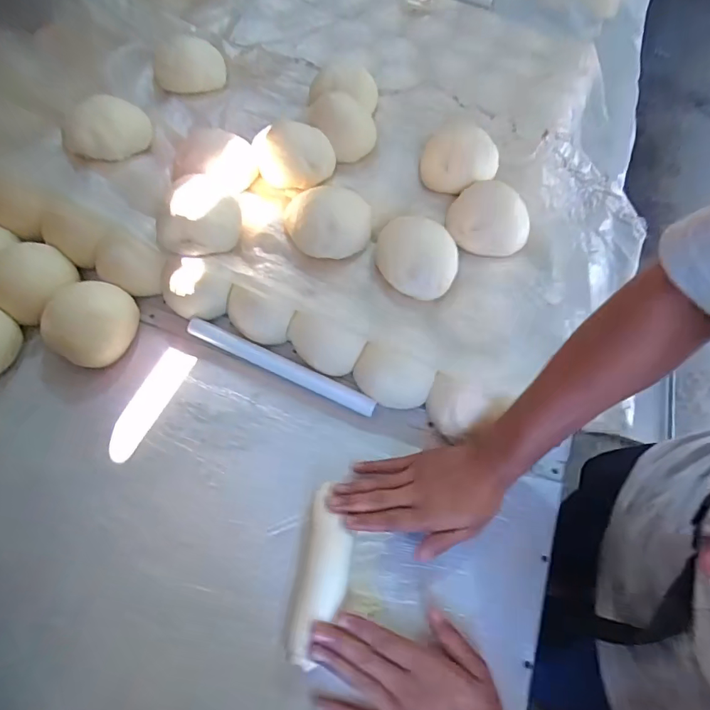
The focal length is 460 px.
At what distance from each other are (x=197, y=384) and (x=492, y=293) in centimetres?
37.6

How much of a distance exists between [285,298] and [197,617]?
338 mm

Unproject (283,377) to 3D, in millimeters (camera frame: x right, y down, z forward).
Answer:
(-86, 28, 554)

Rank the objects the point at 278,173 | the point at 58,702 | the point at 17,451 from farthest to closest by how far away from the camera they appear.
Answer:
the point at 278,173 > the point at 17,451 > the point at 58,702

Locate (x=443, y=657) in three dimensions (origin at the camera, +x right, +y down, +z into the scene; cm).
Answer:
(7.7, 26.1, 39.5)

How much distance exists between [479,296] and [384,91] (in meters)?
0.41

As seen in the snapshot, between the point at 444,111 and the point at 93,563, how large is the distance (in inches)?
29.46

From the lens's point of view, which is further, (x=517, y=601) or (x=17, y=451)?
(x=17, y=451)

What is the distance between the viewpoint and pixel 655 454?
1.741ft

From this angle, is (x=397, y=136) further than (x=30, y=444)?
Yes

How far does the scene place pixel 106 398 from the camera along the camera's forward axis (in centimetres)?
53.6

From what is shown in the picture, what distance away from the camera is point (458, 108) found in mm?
686

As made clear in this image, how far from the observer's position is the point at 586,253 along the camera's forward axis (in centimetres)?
64.4

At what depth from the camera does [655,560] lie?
0.43 meters

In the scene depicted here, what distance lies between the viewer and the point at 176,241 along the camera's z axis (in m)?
0.56

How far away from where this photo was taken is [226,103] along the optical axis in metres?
0.68

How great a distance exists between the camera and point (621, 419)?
1.626 ft

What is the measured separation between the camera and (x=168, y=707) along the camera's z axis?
0.40 meters

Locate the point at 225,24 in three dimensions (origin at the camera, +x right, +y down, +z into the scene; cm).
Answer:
(-23.0, -58.6, 81.0)

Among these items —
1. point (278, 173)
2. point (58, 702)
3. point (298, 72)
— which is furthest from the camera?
point (298, 72)

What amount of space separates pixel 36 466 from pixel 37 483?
19 millimetres

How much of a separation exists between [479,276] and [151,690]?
0.55 metres

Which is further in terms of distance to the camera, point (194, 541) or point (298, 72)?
point (298, 72)
